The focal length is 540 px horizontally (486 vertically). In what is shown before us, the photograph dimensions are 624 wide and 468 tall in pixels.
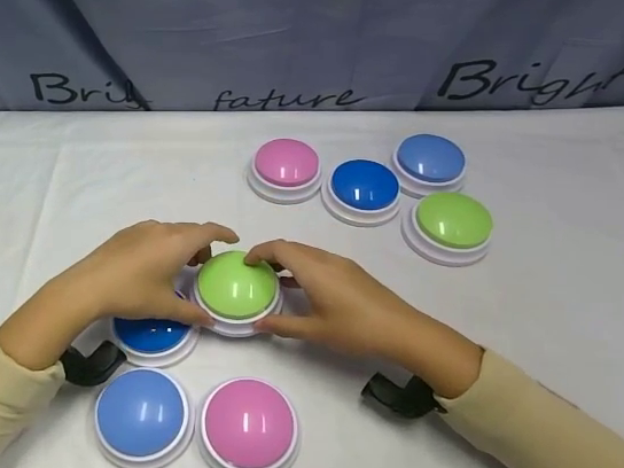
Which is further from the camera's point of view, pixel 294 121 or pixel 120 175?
pixel 294 121

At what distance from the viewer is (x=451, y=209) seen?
61.6cm

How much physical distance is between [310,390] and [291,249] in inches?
5.64

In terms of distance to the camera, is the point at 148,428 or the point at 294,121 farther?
the point at 294,121

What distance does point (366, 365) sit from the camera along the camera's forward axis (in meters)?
0.499

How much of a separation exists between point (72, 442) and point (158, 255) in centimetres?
20.0

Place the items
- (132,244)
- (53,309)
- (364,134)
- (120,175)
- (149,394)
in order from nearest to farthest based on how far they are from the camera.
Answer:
(53,309)
(132,244)
(149,394)
(120,175)
(364,134)

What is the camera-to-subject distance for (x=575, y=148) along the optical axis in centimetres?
71.3

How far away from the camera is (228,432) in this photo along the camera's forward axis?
18.70 inches

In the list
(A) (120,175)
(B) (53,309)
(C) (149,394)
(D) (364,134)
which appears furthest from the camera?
(D) (364,134)

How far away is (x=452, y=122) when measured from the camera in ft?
2.374

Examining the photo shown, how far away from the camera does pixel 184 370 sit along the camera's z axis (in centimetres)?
49.2

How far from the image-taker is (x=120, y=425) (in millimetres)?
457

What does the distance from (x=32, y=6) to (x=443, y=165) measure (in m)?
0.491

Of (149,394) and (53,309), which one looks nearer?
(53,309)

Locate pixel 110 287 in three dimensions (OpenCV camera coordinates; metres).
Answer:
(-0.153, 0.048, 0.407)

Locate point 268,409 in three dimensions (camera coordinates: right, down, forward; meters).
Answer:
(-0.039, 0.164, 0.494)

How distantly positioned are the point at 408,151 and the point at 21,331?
46.1 centimetres

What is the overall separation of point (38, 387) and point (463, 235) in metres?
0.435

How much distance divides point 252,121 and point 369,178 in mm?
170

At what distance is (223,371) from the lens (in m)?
0.501

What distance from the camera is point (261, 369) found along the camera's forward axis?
1.678 ft

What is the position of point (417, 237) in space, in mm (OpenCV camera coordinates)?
(106, 2, 610)
